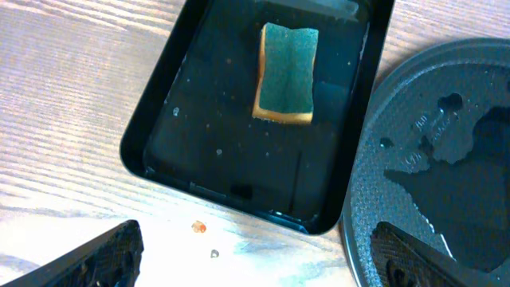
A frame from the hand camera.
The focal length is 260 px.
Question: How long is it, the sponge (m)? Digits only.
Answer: 0.090

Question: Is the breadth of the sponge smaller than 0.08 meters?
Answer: Yes

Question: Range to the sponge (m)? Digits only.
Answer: 0.235

